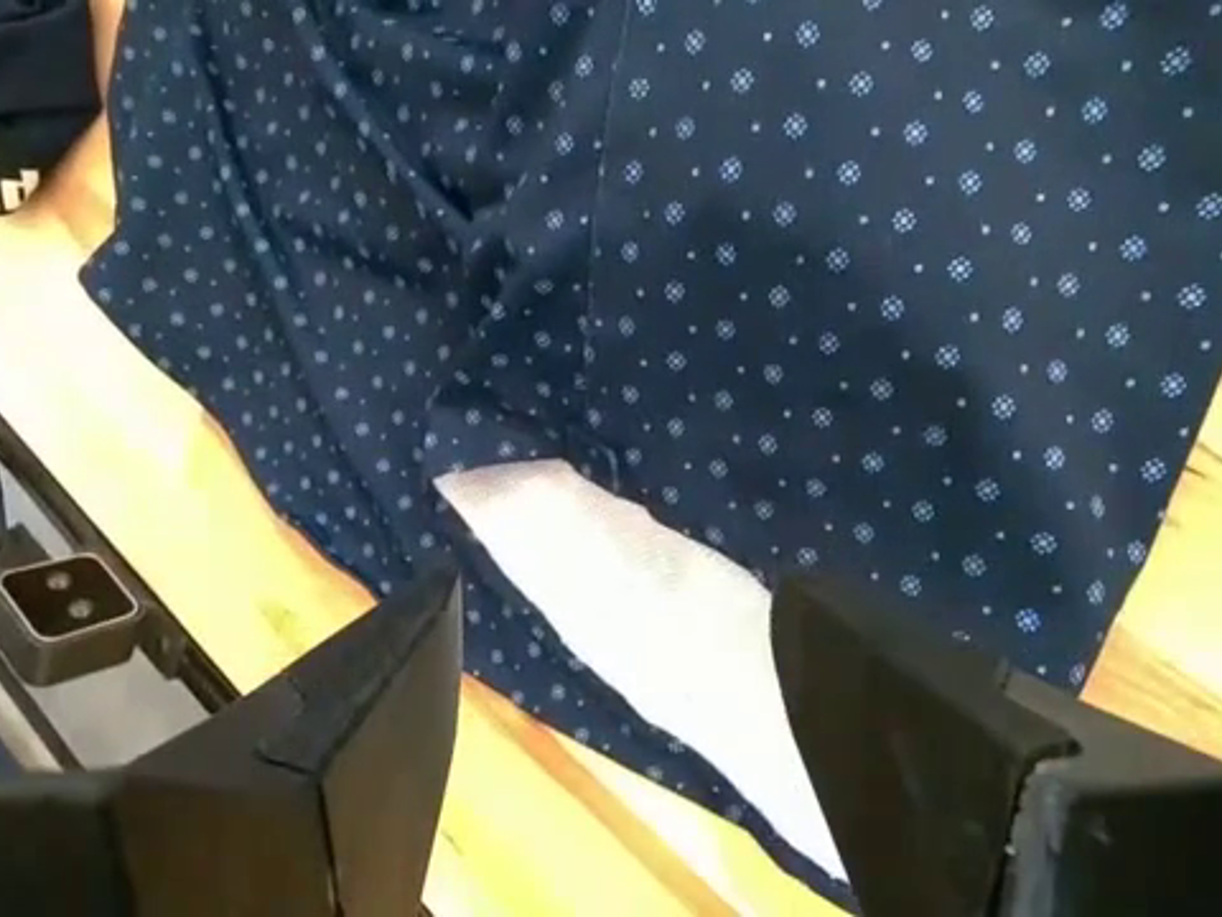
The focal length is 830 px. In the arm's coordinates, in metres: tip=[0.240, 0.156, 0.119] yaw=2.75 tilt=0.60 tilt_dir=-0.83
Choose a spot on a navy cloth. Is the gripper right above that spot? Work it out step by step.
Navy cloth: at (803, 258)
Where the gripper would land: (836, 489)
Gap right in the image ≈ -0.007 m
Gap up in the image ≈ 0.057 m
Image right, in the arm's axes = (cos(yaw), sin(yaw)) = (cos(2.75), sin(2.75)) = (-0.924, 0.382)
Image up, in the arm's axes = (-sin(yaw), cos(yaw)) = (-0.382, -0.924)
Move = gap right × image right + gap up × image up = -0.007 × (-0.924, 0.382) + 0.057 × (-0.382, -0.924) = (-0.015, -0.055) m
New position = tip + move = (0.240, 0.156) + (-0.015, -0.055) = (0.225, 0.101) m
Distance to move = √((-0.015)² + (-0.055)²) = 0.057 m
Lined up (within 0.02 m)? 0.057 ≥ 0.02, so no
